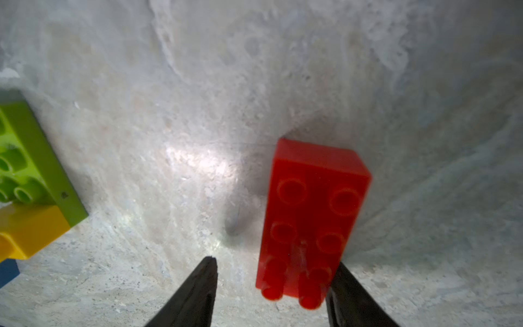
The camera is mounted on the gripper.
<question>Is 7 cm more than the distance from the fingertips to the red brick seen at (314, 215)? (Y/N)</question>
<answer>Y</answer>
